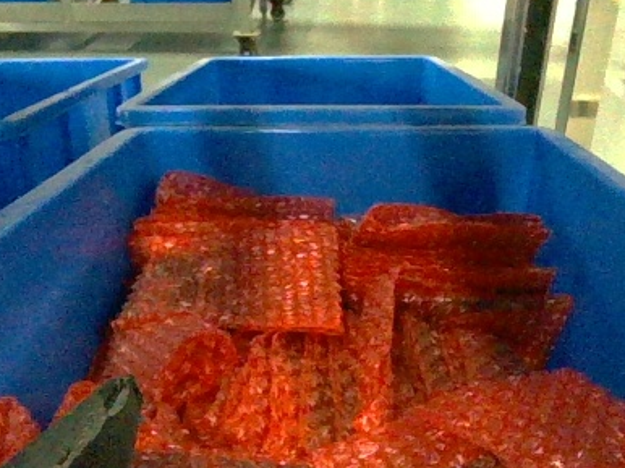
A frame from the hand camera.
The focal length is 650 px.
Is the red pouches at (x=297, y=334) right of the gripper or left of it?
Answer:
Relative to the end effector, the red pouches at (x=297, y=334) falls on the left.
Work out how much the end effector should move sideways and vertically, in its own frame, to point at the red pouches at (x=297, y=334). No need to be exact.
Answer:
The alignment correction needed for the red pouches at (x=297, y=334) in the end effector's frame is 4 cm to the left and 16 cm down.
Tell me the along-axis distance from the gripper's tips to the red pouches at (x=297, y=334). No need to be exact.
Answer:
Projected onto the approach axis, the distance from the fingertips to the red pouches at (x=297, y=334) comes to 23 cm.
